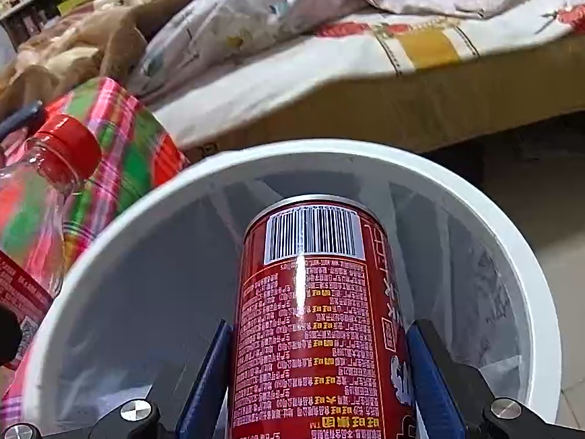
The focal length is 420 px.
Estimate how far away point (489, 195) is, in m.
0.840
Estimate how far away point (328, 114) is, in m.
0.577
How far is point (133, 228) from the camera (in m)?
0.225
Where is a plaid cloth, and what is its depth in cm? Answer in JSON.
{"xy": [139, 156], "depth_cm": 41.0}
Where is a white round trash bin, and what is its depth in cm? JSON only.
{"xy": [143, 302], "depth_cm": 23.0}
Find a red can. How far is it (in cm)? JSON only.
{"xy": [322, 427], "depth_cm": 8.2}
